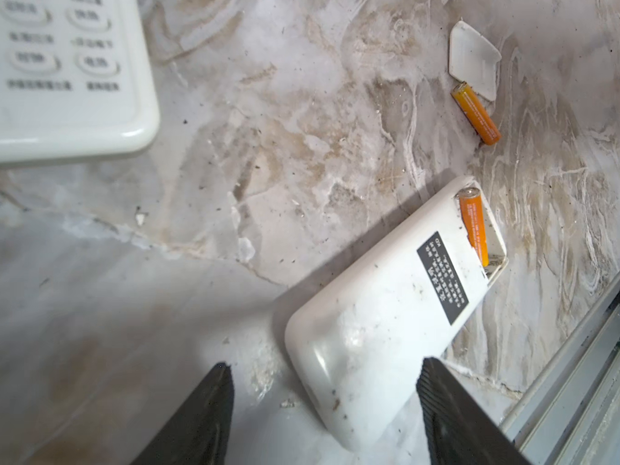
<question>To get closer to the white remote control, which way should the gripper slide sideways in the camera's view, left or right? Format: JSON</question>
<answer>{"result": "left"}</answer>
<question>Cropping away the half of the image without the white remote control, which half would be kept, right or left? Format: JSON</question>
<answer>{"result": "left"}</answer>
